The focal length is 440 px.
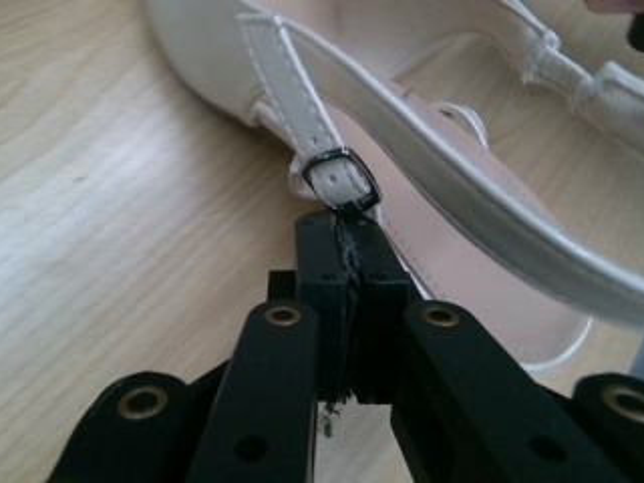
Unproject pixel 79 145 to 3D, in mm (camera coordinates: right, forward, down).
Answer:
(-78, 134, -31)

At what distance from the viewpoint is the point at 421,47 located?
18.7 centimetres

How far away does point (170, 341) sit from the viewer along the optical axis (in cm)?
13.5

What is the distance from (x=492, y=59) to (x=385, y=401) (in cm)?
19.8

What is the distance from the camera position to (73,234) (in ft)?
0.422

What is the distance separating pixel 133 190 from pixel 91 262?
27mm

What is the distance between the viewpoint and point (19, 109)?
5.07 inches

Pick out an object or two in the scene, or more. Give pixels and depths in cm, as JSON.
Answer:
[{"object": "small metal strap buckle", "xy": [343, 180], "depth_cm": 11.0}]

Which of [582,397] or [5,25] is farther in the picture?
[5,25]

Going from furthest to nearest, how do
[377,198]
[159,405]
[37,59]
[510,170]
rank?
1. [510,170]
2. [37,59]
3. [377,198]
4. [159,405]

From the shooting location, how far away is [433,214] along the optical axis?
0.184 meters

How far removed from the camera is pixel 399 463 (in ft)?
0.524

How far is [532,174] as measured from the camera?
0.219 m

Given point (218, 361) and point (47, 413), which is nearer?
point (47, 413)

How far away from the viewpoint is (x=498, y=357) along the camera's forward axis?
0.067 meters

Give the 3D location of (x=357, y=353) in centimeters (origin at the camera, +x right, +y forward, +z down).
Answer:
(0.7, 8.7, 2.2)
